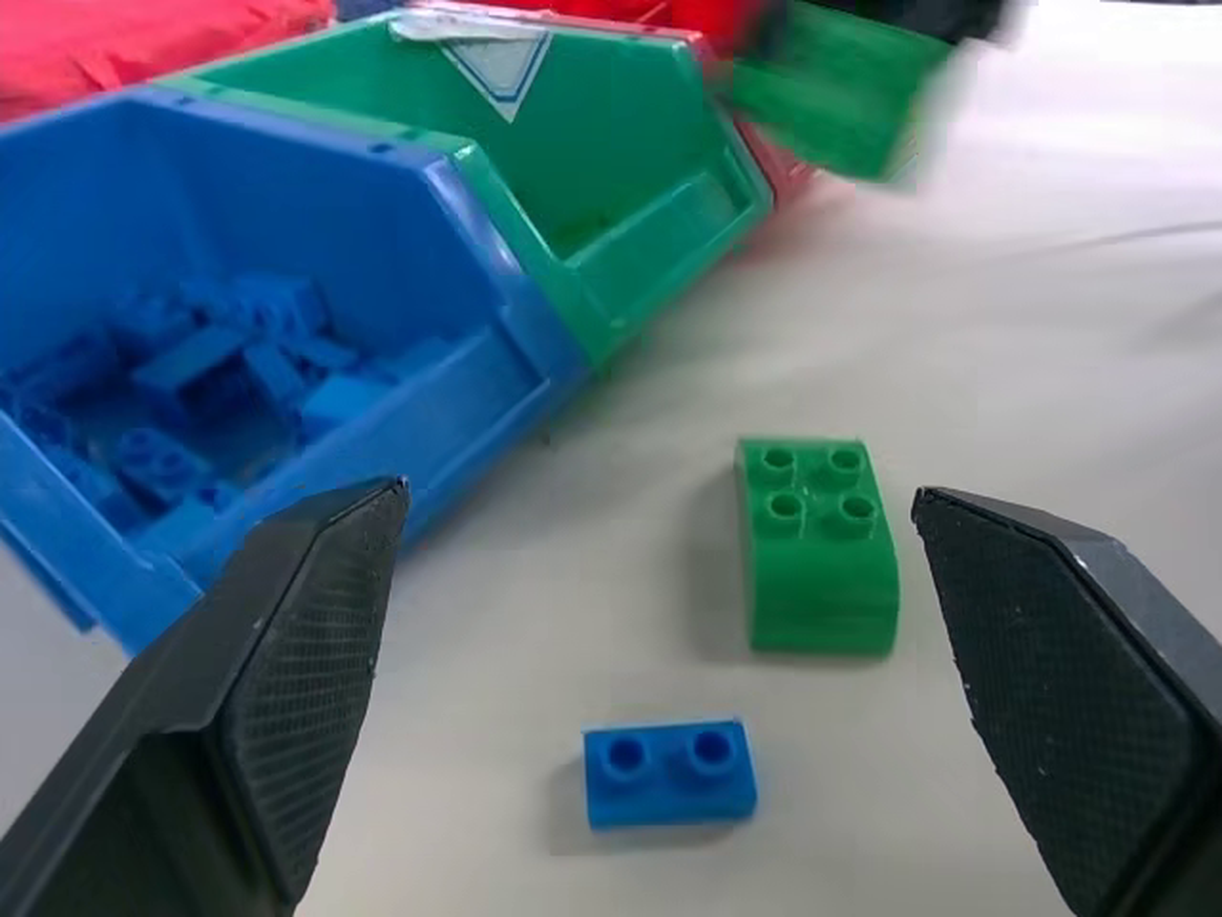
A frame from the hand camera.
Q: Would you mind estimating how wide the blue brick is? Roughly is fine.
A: 2 centimetres
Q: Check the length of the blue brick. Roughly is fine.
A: 3 centimetres
